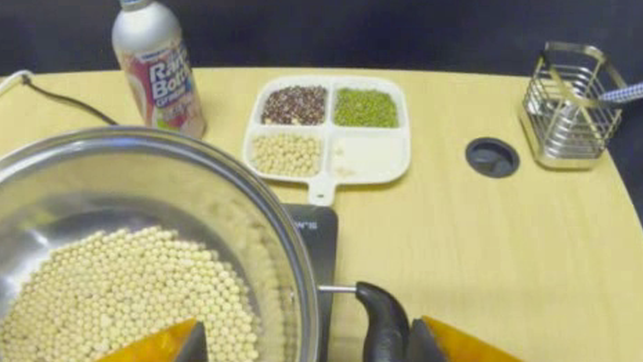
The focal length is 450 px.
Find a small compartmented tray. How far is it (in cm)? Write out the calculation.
Pixel: (360, 154)
Edge pixels: (245, 140), (409, 140)
Size in pixels = 409 - 245 = 164 px
Actual size ≈ 15.5 cm
Depth = focal length × actual size / size in pixels = 450 × 15.5 / 164 = 42.5 cm
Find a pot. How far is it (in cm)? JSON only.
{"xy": [89, 181], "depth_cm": 27.4}
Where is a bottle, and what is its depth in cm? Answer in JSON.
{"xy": [144, 33], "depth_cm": 34.3}
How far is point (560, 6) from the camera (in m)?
0.50
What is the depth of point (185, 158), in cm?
25.2
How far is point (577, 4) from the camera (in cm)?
49.0
